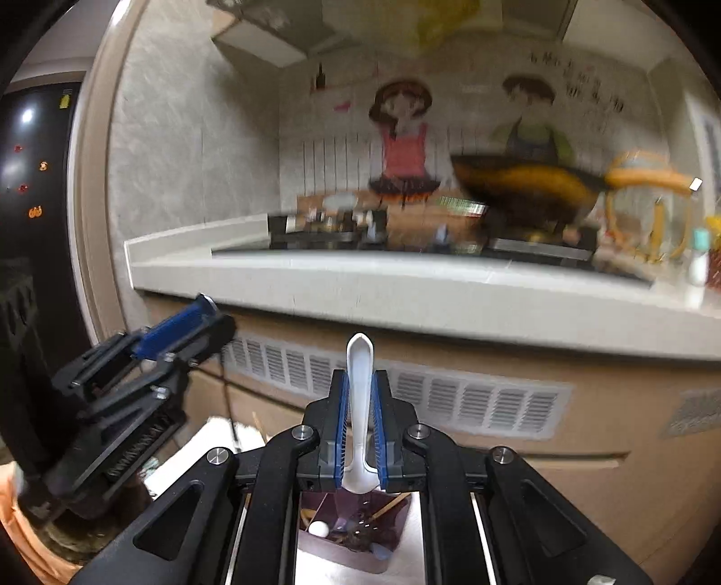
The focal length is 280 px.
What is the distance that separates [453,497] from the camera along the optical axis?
0.05m

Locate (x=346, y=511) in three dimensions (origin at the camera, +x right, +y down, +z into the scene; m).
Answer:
(-0.016, 0.264, 0.283)

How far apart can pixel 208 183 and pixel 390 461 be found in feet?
2.66

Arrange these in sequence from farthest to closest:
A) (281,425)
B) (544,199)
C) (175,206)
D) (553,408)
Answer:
(175,206), (281,425), (544,199), (553,408)

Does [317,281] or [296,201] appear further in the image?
[296,201]

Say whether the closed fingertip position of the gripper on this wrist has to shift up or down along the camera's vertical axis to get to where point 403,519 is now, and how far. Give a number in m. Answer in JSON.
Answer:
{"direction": "down", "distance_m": 0.184}

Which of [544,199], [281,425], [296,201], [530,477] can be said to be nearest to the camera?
[530,477]

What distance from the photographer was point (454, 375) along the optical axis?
0.889ft

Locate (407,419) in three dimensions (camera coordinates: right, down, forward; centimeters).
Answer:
(1.6, 3.8, 8.7)

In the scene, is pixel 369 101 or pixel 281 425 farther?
pixel 369 101

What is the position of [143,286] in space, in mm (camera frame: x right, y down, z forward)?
(-451, -40, 453)

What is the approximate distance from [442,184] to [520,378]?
2.097 ft

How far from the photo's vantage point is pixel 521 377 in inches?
9.48

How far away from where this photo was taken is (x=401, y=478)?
0.207ft

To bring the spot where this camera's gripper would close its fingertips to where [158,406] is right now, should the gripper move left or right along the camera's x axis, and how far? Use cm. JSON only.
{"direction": "left", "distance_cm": 8.4}

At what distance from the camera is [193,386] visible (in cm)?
53.1

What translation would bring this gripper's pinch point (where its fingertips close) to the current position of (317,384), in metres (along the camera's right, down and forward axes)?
(-0.055, 0.067, 0.222)

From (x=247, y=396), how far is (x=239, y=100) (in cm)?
86.2

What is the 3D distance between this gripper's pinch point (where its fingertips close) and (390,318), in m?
0.13

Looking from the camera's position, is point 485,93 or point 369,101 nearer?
point 485,93

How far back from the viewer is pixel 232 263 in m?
0.32

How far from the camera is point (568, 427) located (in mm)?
230

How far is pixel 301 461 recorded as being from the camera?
0.226ft

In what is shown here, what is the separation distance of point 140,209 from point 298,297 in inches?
20.56

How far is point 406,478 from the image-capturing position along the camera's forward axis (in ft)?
0.21

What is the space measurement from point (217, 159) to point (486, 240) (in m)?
0.73

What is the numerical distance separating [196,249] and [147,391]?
0.56m
